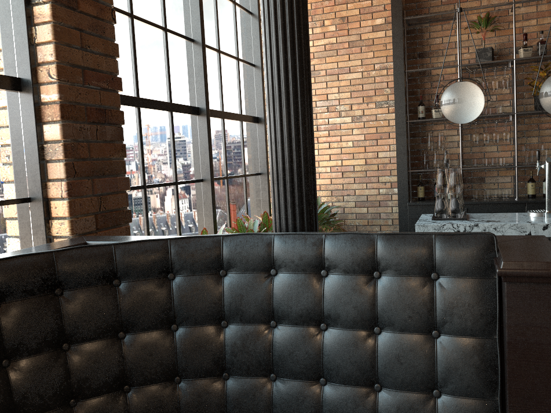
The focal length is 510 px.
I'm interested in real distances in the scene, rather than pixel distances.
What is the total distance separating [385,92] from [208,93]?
264 centimetres

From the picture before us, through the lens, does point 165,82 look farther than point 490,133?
No

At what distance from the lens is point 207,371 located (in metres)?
1.74

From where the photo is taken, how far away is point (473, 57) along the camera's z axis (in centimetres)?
590

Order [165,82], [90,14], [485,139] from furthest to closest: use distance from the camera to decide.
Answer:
[485,139]
[165,82]
[90,14]

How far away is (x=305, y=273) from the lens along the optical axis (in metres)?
1.71

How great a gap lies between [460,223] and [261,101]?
2.27m

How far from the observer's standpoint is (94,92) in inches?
102

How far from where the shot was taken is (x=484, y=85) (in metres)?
5.59

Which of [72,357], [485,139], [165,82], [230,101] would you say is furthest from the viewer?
[485,139]

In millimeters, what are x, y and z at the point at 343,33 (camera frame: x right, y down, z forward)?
(799, -2019, 5985)

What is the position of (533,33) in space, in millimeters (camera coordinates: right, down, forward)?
(2865, -1925, 5669)

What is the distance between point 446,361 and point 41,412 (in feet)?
4.01

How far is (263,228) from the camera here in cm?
398

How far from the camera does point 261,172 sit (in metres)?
5.18

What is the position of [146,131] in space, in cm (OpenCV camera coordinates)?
(-84, -49, 336)

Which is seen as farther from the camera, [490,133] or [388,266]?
[490,133]

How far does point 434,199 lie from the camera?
5.97 m

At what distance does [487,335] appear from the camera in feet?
4.95

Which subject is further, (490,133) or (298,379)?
(490,133)

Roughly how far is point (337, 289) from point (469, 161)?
4.91m

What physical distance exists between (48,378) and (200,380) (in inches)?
18.6

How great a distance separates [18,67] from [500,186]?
522 centimetres
